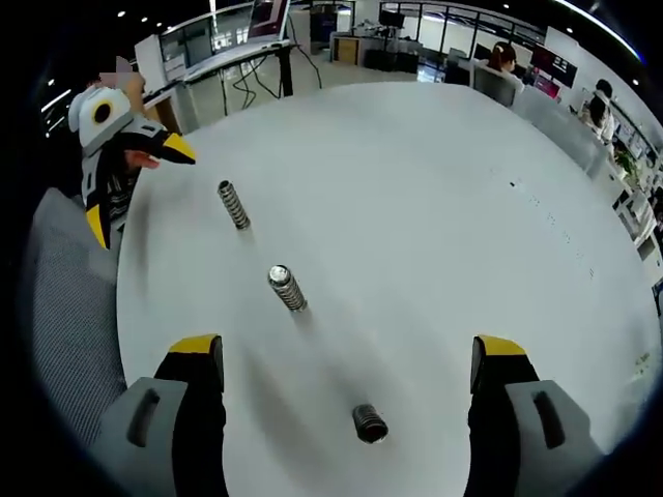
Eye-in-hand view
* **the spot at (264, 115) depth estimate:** 15 inches
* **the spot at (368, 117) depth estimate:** 14 inches
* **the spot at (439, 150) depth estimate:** 12 inches
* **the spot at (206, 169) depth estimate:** 11 inches
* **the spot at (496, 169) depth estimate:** 11 inches
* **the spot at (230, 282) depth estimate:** 7 inches
